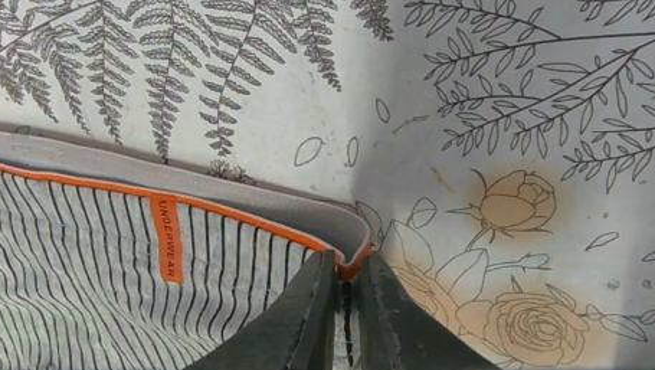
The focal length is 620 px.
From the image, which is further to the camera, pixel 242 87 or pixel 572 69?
pixel 242 87

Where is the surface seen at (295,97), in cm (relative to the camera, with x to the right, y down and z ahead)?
(-0.8, -2.3, 16.1)

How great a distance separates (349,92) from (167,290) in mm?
109

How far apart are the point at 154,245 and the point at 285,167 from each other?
0.062m

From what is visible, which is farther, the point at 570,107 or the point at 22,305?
the point at 22,305

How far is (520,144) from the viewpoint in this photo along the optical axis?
0.465ft

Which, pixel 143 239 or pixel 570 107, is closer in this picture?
pixel 570 107

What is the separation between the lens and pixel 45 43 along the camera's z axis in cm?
18.9

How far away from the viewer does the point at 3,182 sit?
0.217 meters

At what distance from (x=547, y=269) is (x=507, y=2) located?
2.68 inches

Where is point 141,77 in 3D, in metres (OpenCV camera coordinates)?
(-0.053, -0.031, 0.179)

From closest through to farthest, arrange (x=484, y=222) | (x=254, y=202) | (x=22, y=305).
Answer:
(x=484, y=222), (x=254, y=202), (x=22, y=305)

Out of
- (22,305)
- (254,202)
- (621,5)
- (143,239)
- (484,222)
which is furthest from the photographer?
(22,305)

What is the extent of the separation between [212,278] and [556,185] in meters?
0.115

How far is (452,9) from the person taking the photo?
5.22 inches

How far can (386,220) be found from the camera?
169 mm

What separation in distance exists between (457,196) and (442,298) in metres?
0.035

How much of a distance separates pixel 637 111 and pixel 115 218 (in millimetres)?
159

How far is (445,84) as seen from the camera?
14.2 cm

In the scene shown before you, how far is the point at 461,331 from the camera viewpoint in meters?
0.178

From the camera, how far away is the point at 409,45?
0.462ft

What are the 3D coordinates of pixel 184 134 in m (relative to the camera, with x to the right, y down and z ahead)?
(-0.042, -0.015, 0.184)

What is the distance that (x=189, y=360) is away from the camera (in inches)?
9.55
